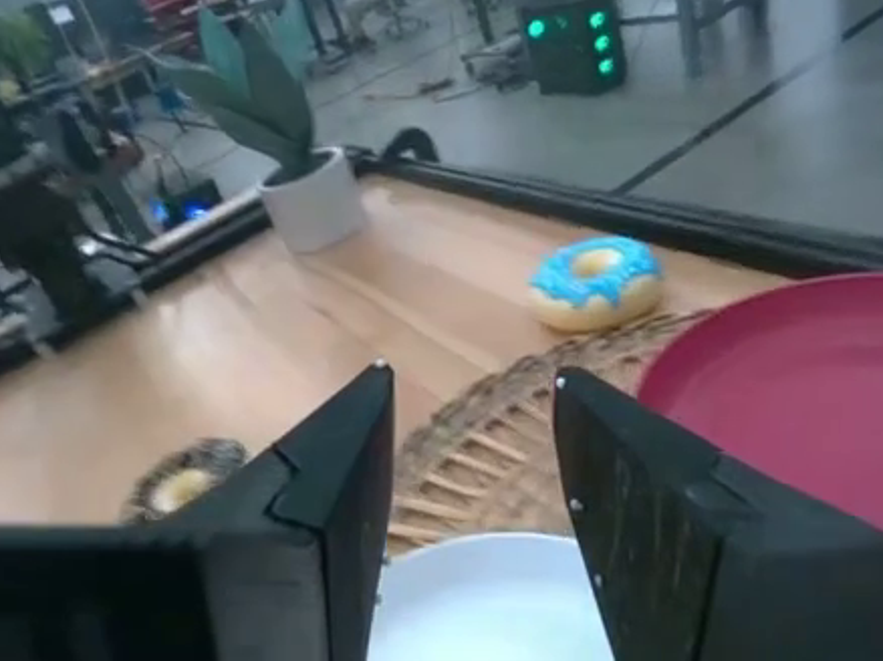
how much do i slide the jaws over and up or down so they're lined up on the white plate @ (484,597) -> Right: 0.6 in / down: 5.5 in
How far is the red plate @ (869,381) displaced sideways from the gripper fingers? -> Right: 7.4 in
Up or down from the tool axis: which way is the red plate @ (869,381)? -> Down
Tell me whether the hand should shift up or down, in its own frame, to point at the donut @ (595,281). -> Down
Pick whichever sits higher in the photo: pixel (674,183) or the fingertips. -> Pixel (674,183)
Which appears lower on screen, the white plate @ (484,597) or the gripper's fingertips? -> The white plate @ (484,597)
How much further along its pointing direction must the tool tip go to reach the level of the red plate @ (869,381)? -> 6.2 in
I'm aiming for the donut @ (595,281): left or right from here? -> Right
